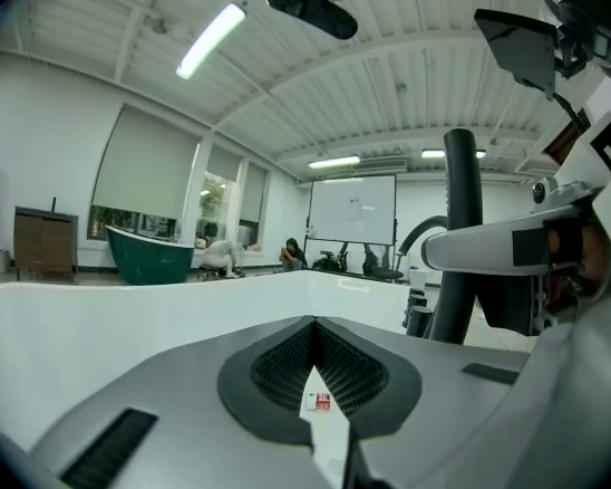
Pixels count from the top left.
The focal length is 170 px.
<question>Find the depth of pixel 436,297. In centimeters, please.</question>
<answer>About 241.1 centimeters</answer>
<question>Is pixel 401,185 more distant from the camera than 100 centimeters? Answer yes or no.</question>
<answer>Yes</answer>
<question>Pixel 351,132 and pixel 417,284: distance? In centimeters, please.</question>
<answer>About 315.5 centimeters</answer>
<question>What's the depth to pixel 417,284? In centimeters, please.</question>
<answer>About 289.4 centimeters</answer>
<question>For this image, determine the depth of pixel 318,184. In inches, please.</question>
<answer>About 91.8 inches</answer>
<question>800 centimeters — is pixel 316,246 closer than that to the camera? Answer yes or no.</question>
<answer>Yes</answer>
